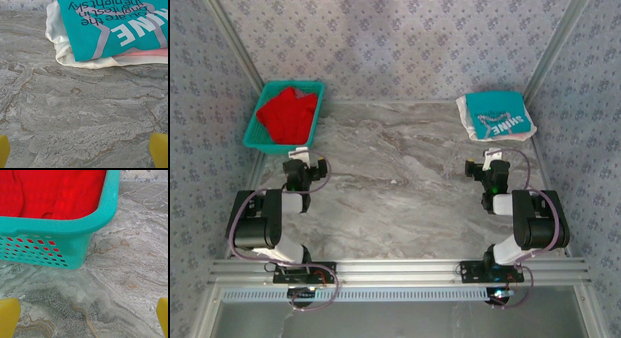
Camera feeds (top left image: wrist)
Prompt: Which is closer, the white t-shirt located at (66, 54) or the pink t-shirt located at (164, 51), to the gripper fingertips?
Response: the white t-shirt

